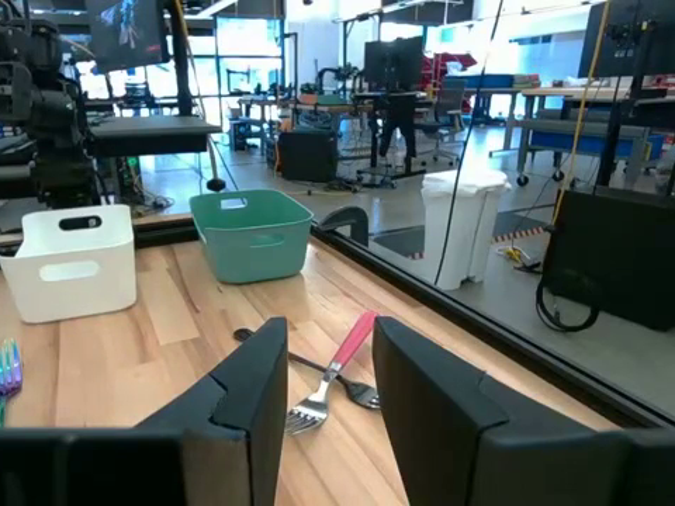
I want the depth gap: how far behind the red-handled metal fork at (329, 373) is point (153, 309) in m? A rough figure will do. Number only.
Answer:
0.1
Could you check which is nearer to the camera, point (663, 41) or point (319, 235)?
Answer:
point (319, 235)
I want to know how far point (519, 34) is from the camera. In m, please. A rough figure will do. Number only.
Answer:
4.8
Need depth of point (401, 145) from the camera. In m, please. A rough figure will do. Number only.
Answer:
5.1
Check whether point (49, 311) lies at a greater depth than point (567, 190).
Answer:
No.
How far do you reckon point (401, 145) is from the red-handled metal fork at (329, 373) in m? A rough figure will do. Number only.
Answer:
5.0
